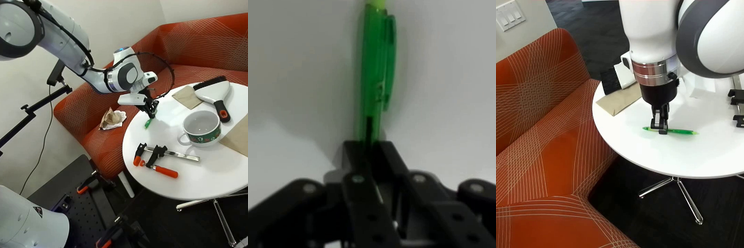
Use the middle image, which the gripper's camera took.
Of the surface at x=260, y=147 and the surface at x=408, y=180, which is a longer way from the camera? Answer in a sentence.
My answer is the surface at x=260, y=147.

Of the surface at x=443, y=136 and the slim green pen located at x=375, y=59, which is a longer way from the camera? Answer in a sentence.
My answer is the surface at x=443, y=136.

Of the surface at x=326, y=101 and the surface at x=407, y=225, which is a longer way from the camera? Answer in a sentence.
My answer is the surface at x=326, y=101.

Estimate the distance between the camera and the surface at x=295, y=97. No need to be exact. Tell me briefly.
Close to 16 centimetres.

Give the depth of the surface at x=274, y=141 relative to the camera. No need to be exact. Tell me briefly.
17 centimetres, roughly.

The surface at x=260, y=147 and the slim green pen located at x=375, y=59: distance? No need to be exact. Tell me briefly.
7 centimetres

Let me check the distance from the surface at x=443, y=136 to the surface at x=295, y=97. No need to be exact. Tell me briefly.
About 8 centimetres, straight-line.

